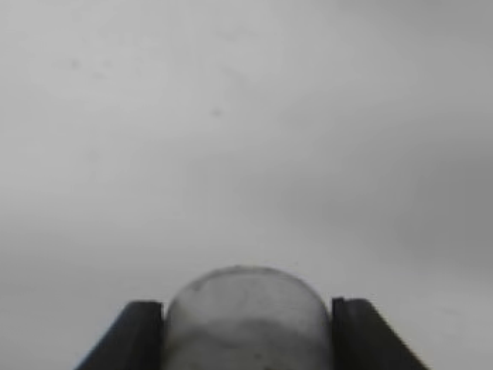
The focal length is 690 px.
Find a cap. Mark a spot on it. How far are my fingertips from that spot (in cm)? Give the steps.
Where the fingertips would meet: at (249, 355), depth ≈ 12.1 cm
Cap: at (246, 355), depth ≈ 10.7 cm
Forward = object depth - fingertip depth = 10.7 - 12.1 = -1.4 cm
Right of the fingertips ≈ 0.0 cm
Down from the fingertips ≈ -0.3 cm
Distance = √(forward² + right² + down²) = √((-1.4)² + 0.0² + (-0.3)²) = 1.4 cm
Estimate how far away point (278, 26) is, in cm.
22.7
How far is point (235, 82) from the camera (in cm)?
23.4
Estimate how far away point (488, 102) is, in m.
0.24
